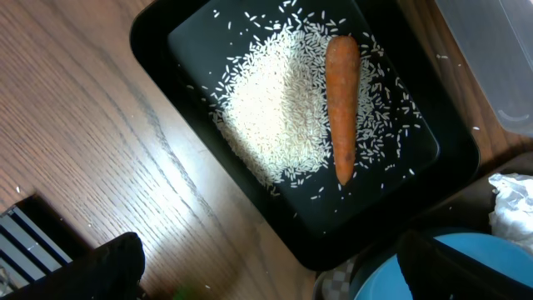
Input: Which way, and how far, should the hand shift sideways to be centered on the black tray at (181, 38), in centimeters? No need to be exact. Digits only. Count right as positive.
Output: -8
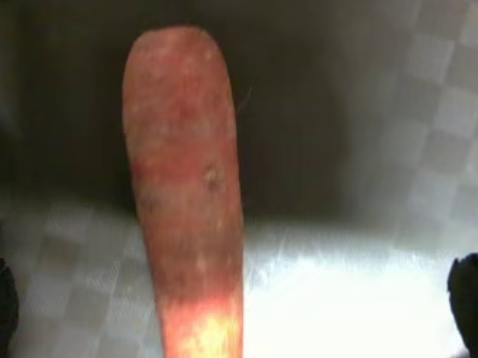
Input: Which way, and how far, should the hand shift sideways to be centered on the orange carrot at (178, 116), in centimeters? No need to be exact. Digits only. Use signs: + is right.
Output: -1
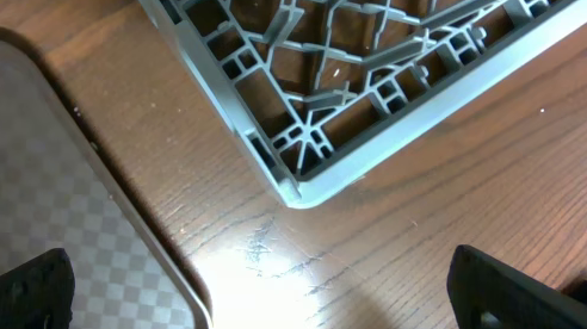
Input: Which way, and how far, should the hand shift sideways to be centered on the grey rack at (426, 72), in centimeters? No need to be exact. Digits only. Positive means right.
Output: 13
